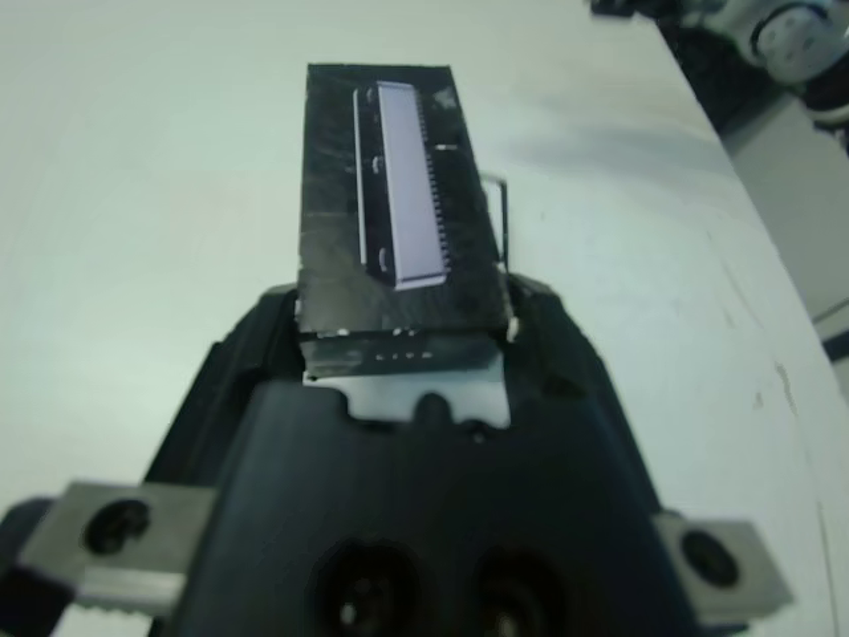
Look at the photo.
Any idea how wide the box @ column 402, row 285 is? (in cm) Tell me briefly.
Measured across, the box @ column 402, row 285 comes to 4.9 centimetres.
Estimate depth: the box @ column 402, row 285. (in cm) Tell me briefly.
In camera coordinates, the box @ column 402, row 285 has a depth of 9.3 centimetres.
